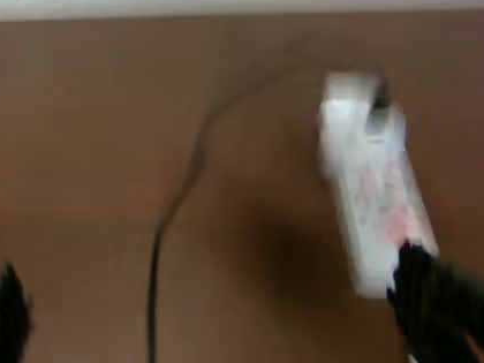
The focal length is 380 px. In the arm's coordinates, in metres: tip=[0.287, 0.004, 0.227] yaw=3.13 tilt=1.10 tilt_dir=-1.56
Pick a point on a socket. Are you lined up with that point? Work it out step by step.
Socket: pixel (370, 197)
Spot straight below the gripper: below the picture
Gap right in the picture ≈ 0.144 m
Gap up in the picture ≈ 0.146 m
Picture right, in the arm's axes = (cos(yaw), sin(yaw)) = (cos(3.13), sin(3.13)) = (-1.000, 0.012)
Picture up, in the arm's axes = (-sin(yaw), cos(yaw)) = (-0.012, -1.000)
Move = gap right · picture right + gap up · picture up = 0.144 · (-1.000, 0.012) + 0.146 · (-0.012, -1.000) = (-0.146, -0.144) m
Goal = tip + move = (0.287, 0.004) + (-0.146, -0.144) = (0.141, -0.140) m
Length of the move = √((-0.146)² + (-0.144)²) = 0.205 m
Lined up (within 0.02 m)? 0.205 ≥ 0.02, so no
